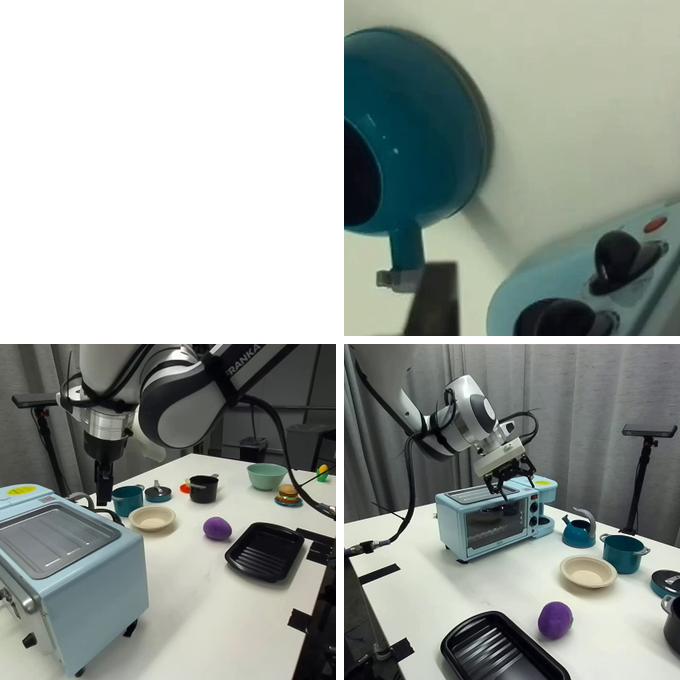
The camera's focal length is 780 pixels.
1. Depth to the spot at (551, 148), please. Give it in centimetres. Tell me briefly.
That's 43.5 centimetres.
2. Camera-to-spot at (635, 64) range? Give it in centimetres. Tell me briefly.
The camera is 38.9 centimetres from the spot at (635, 64).
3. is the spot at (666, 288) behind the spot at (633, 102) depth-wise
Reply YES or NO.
NO.
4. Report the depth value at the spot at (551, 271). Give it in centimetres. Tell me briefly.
The spot at (551, 271) sits about 42.1 centimetres away.
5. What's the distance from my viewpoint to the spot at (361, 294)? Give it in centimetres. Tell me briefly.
I'd say 58.2 centimetres.
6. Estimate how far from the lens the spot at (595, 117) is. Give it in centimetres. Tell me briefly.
About 41.4 centimetres from the camera.
